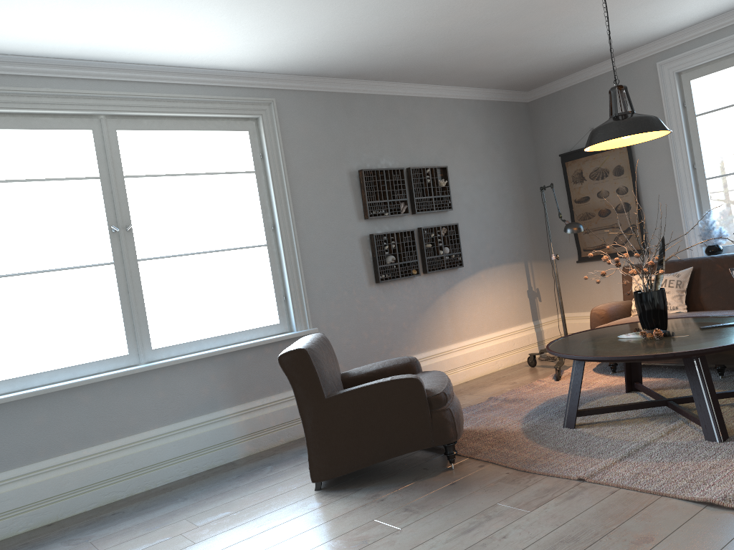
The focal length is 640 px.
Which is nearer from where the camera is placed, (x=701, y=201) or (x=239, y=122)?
(x=239, y=122)

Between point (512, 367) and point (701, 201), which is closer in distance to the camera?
point (701, 201)

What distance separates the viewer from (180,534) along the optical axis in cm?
317

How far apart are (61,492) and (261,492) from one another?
1.20m

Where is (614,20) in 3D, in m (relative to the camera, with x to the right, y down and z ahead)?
(1.90, -1.92, 4.87)

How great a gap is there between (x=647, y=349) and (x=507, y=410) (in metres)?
1.27

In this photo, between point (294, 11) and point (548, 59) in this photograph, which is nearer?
point (294, 11)

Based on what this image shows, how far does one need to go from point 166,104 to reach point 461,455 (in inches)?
118

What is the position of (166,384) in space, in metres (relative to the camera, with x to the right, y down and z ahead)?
(-1.32, 0.75, 4.19)

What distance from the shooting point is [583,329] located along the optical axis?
259 inches

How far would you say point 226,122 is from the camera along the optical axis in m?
4.68

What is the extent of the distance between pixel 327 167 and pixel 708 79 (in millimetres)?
3342

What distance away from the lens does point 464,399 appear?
16.7 ft

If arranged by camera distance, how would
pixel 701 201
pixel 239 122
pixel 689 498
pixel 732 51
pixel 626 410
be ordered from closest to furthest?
pixel 689 498 → pixel 626 410 → pixel 239 122 → pixel 732 51 → pixel 701 201

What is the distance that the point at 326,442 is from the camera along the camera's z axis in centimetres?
344

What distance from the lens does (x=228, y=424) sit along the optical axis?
14.4ft

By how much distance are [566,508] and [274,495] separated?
62.6 inches

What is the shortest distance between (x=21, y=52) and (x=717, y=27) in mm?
5203

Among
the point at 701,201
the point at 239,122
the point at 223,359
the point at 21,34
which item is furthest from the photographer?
the point at 701,201

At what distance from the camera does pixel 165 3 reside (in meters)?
3.41

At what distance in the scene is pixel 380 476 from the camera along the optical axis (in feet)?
11.6

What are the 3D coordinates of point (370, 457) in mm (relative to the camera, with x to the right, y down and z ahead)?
(17, 1009, 3426)

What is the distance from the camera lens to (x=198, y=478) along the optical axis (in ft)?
13.4
